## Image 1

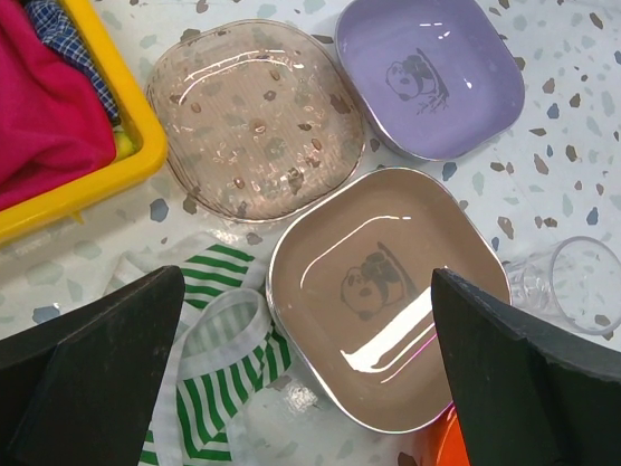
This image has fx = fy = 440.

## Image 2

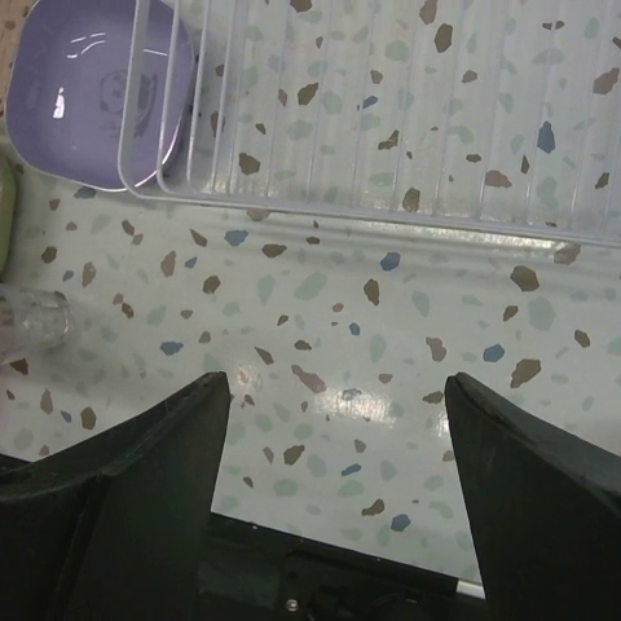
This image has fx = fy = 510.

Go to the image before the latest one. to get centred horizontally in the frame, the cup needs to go left.
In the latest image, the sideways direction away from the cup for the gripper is right.
